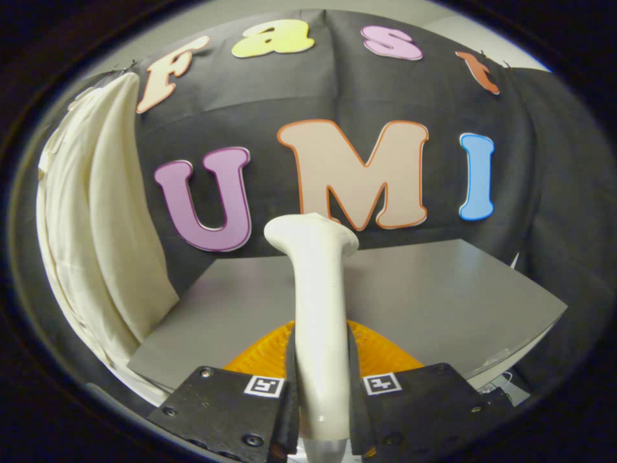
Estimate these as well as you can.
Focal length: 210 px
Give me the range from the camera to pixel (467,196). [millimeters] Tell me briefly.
The depth of pixel (467,196) is 466 millimetres.

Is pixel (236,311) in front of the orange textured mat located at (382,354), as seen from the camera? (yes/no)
no

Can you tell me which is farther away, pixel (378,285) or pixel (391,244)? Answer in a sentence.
Between pixel (378,285) and pixel (391,244), the more distant from the lens is pixel (391,244).

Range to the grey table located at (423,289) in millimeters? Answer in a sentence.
From the look of it, the grey table located at (423,289) is 236 millimetres from the camera.

